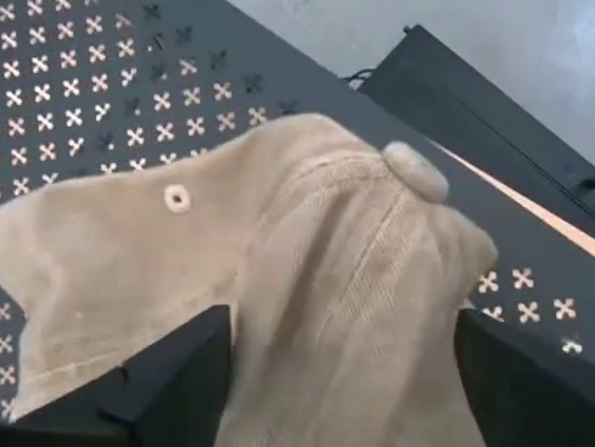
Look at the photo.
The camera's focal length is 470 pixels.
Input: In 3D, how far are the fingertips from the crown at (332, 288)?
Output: 1.2 centimeters.
